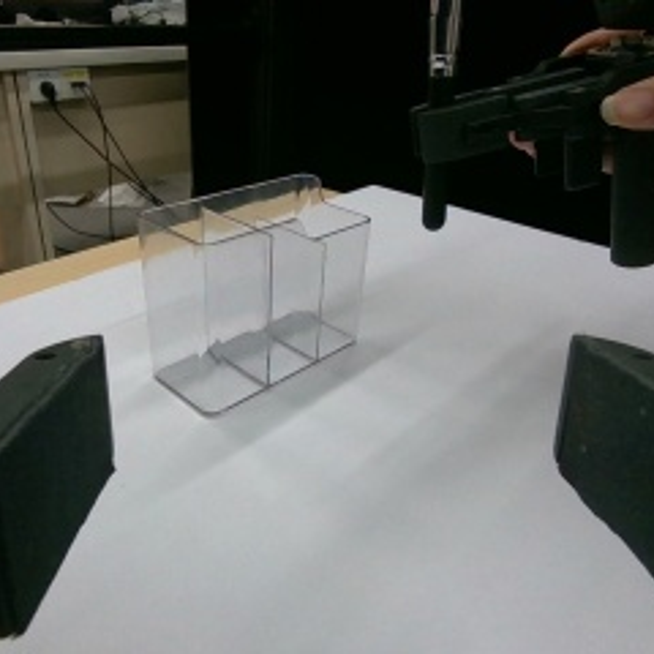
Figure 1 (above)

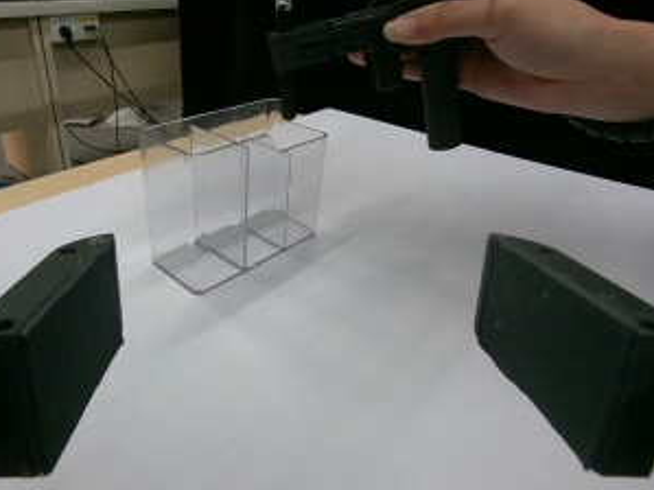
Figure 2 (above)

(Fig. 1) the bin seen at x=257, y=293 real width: 0.13 m
